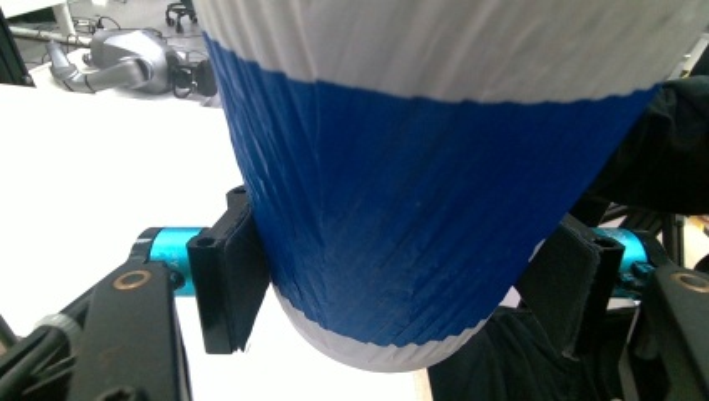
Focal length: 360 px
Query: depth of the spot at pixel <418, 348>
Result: Roughly 3.2in.
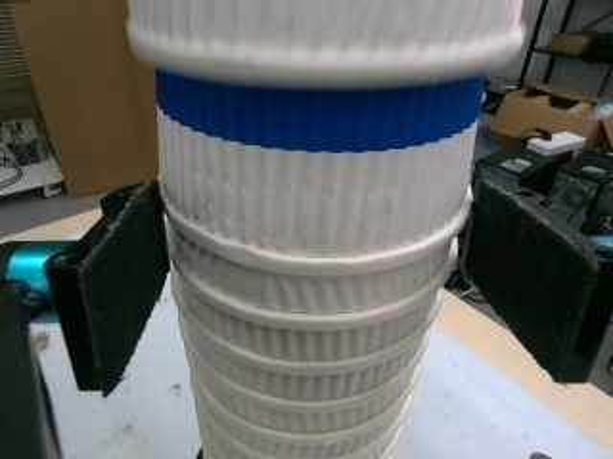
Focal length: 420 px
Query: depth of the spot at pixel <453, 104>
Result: Roughly 2.6in.
